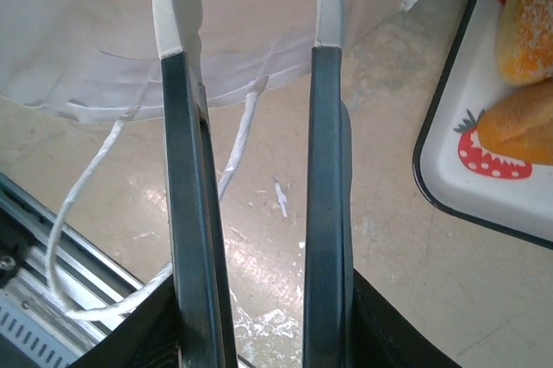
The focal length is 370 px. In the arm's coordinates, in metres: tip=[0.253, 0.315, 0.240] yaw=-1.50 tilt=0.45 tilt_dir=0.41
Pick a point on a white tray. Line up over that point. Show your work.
White tray: pixel (507, 196)
Where the gripper would land: (307, 183)
Gap right in the image ≈ 0.161 m
Gap up in the image ≈ -0.008 m
Image right, in the arm's axes = (cos(yaw), sin(yaw)) = (cos(-1.50), sin(-1.50)) = (0.071, -0.997)
Image up, in the arm's axes = (-sin(yaw), cos(yaw)) = (0.997, 0.071)
Move = gap right × image right + gap up × image up = 0.161 × (0.071, -0.997) + (-0.008) × (0.997, 0.071) = (0.003, -0.161) m
Target = tip + move = (0.253, 0.315) + (0.003, -0.161) = (0.256, 0.154) m
Distance to move = √(0.003² + (-0.161)²) = 0.161 m
Lined up before the move (within 0.02 m)? 0.161 ≥ 0.02, so no
